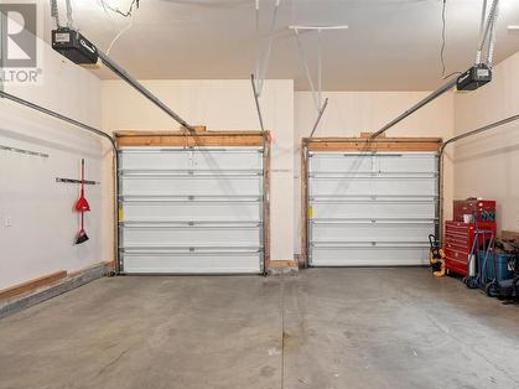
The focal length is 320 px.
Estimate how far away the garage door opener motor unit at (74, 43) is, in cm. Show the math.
Edge pixels: (51, 31), (97, 62)
Physical span ≈ 39.2 cm
Span in the image = √((97 - 51)² + (62 - 31)²) = 55 px
Depth = focal length × physical span / span in the image = 320 × 39.2 / 55 = 228.1 cm
